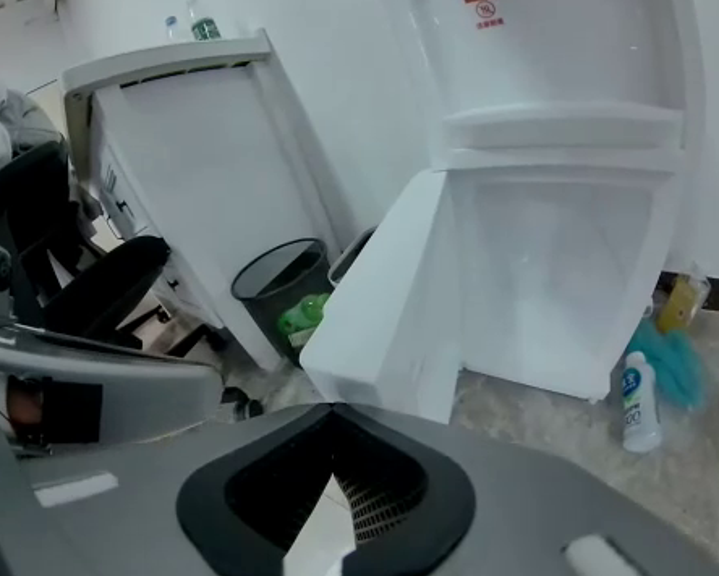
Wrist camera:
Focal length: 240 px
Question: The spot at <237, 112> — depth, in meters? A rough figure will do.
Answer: ~0.44 meters

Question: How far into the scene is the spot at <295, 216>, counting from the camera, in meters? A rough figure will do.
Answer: ~0.66 meters

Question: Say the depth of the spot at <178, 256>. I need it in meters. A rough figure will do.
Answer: ~0.41 meters

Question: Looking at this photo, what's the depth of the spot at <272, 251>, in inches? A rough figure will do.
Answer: ~24 inches

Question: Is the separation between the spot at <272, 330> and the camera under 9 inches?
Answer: no

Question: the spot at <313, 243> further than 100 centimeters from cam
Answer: no

